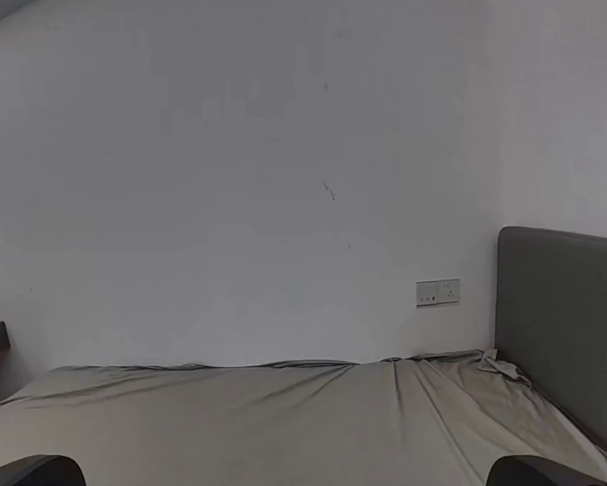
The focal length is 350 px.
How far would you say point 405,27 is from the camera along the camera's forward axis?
1207 mm

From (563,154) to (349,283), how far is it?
888 millimetres

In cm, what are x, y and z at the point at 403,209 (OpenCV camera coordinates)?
(36.4, -12.7, 126.9)

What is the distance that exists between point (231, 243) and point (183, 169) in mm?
332

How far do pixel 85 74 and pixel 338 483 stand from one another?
1706 mm

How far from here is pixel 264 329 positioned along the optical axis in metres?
1.314

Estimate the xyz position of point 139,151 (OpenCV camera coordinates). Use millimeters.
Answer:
(-624, -371, 1255)

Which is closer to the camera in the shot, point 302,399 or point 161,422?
point 161,422

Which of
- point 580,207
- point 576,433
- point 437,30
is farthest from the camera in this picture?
point 437,30

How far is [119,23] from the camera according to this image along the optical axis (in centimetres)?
120.6

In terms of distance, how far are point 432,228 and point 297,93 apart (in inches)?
27.36

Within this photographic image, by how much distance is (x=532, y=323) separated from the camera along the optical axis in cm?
99.9

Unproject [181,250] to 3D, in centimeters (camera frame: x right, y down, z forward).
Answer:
(-46.1, 2.2, 128.8)

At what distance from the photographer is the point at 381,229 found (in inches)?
50.26

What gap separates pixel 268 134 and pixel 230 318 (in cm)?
70.2

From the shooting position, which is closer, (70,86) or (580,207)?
(580,207)

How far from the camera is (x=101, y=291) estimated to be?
1.305m

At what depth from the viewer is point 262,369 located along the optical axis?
4.259 ft

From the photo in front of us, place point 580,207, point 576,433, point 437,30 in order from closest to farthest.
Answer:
point 576,433, point 580,207, point 437,30

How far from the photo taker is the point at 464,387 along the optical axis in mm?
1023

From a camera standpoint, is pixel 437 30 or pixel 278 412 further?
pixel 437 30

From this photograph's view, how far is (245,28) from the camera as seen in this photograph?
1213 millimetres

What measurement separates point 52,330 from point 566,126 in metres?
2.173
